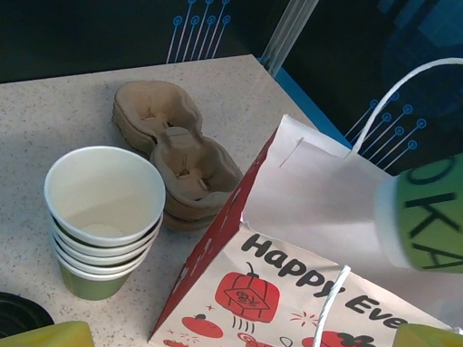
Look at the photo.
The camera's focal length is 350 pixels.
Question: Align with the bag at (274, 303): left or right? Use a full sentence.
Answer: The side of the gripper that the bag at (274, 303) is on is the right.

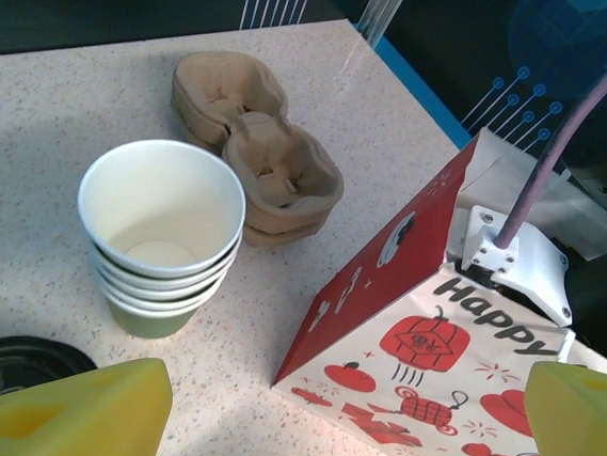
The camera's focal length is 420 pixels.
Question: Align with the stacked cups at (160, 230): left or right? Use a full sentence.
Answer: The side of the gripper that the stacked cups at (160, 230) is on is the left.

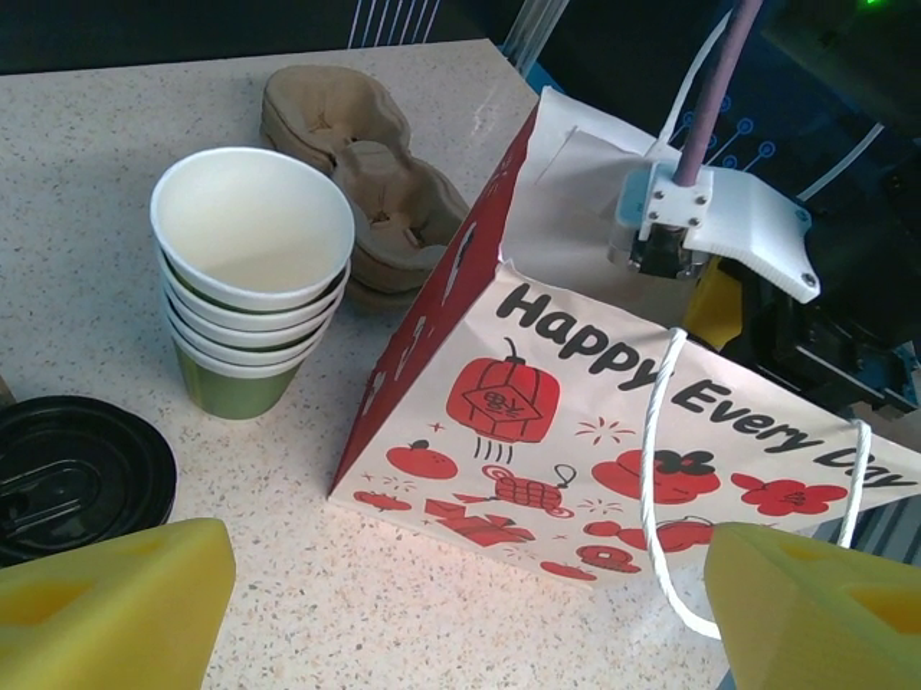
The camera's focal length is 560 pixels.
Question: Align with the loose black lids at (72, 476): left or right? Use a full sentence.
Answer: The side of the gripper that the loose black lids at (72, 476) is on is the left.

